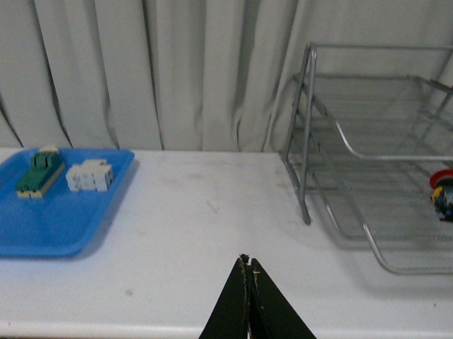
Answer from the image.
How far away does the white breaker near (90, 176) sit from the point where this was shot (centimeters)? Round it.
58 cm
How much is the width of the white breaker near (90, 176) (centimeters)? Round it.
9 cm
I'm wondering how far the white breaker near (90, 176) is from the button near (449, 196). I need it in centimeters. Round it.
56 cm
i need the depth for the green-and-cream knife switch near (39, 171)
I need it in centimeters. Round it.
61 cm
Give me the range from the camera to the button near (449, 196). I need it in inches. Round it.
15 in
